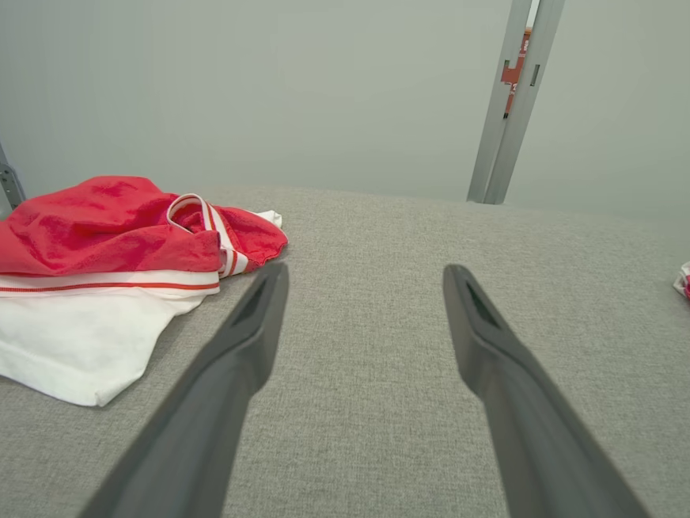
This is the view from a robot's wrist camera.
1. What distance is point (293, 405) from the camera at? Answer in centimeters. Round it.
Approximately 22 centimeters.
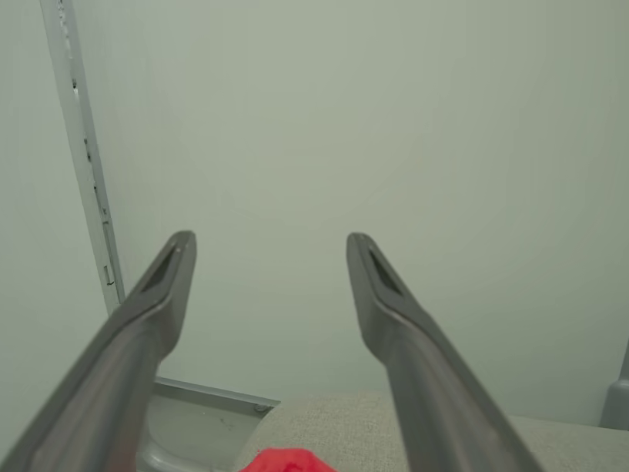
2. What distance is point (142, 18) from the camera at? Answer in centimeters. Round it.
Approximately 61 centimeters.
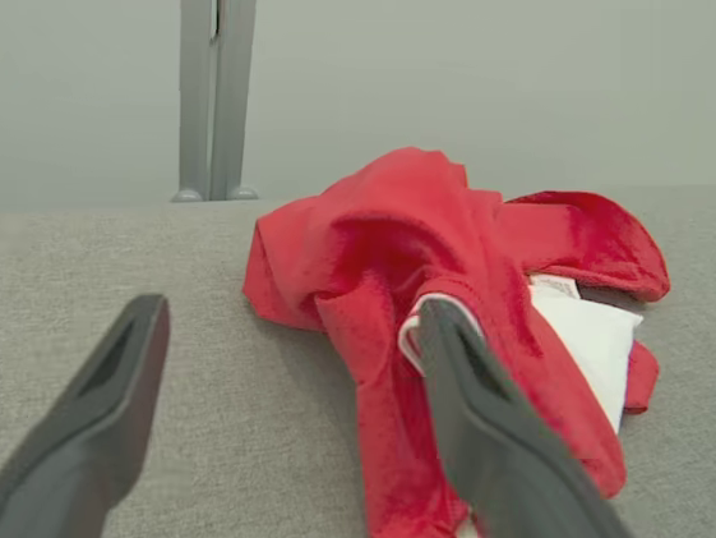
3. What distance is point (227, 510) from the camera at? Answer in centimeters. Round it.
Approximately 21 centimeters.
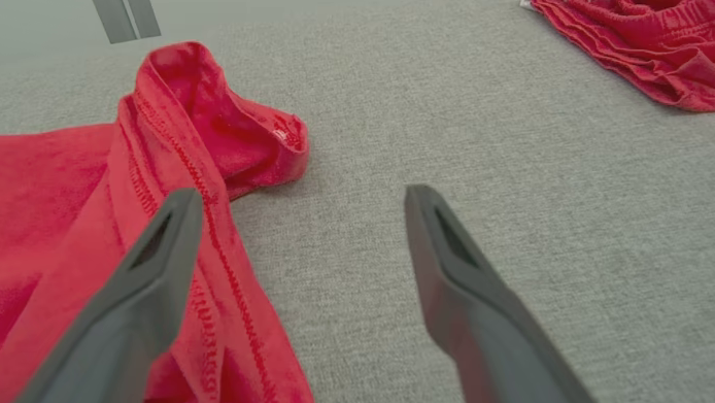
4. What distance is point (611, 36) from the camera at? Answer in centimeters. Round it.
Approximately 31 centimeters.
